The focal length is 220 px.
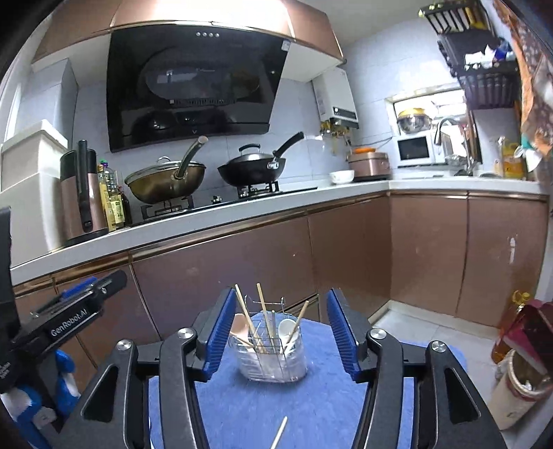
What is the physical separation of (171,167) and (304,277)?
1.928 feet

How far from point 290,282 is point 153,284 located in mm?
432

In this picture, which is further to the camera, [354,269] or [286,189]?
[286,189]

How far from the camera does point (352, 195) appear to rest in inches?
33.39

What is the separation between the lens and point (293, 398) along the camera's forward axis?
0.301 metres

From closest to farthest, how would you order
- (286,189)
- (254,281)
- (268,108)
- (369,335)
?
(369,335), (254,281), (268,108), (286,189)

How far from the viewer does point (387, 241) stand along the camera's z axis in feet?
3.457

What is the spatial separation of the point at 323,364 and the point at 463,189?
914mm

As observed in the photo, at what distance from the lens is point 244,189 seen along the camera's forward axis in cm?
96.6

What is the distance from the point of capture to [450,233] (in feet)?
2.537

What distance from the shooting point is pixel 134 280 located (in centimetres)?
44.3

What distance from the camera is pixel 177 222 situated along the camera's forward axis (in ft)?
1.625

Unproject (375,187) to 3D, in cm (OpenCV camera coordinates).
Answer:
(47.0, -18.2, 94.7)

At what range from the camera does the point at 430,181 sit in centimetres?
81.7

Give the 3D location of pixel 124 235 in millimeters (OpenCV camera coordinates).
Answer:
(-364, 21, 423)

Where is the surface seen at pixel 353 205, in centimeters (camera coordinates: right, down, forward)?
(32.5, -8.3, 86.7)

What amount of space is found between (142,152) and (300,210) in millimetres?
830

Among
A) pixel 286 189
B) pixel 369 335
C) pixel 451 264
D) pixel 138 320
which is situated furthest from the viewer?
pixel 286 189

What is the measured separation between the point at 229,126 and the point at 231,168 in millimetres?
360

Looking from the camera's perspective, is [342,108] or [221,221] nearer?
[221,221]

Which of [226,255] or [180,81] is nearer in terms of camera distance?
[226,255]

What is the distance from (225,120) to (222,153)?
184mm

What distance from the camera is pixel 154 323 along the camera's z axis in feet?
1.537
